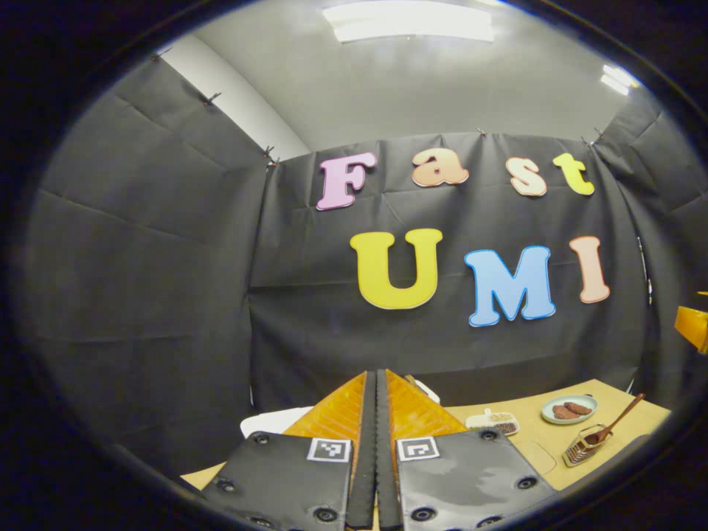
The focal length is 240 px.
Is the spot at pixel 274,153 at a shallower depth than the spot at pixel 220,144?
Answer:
no
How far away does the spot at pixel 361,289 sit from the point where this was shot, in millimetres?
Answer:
908
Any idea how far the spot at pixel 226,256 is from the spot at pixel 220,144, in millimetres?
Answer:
643
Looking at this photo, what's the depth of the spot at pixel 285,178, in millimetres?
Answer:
1283
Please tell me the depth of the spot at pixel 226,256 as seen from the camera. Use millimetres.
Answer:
996
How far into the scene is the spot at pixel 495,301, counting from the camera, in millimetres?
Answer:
740
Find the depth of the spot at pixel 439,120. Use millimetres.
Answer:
2056
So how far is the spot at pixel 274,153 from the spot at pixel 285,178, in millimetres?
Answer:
383
